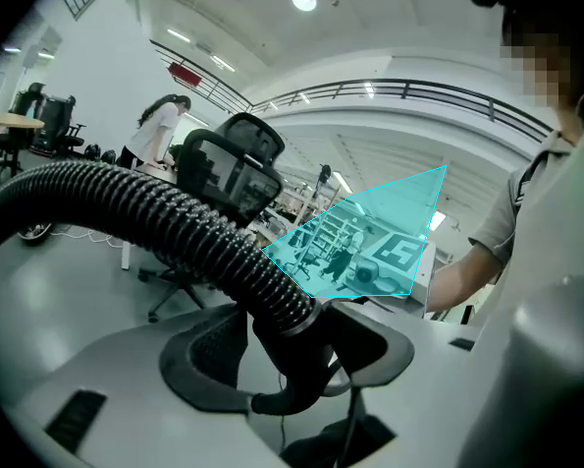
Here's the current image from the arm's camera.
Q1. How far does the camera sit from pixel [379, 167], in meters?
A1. 2.8

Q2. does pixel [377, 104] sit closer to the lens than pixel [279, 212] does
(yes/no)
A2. Yes.

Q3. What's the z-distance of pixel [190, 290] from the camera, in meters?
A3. 0.9

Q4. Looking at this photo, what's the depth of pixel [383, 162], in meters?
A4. 2.6

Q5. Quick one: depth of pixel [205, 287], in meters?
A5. 1.2

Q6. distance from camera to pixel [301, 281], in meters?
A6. 3.1

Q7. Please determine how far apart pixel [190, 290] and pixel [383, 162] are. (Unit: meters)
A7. 3.6

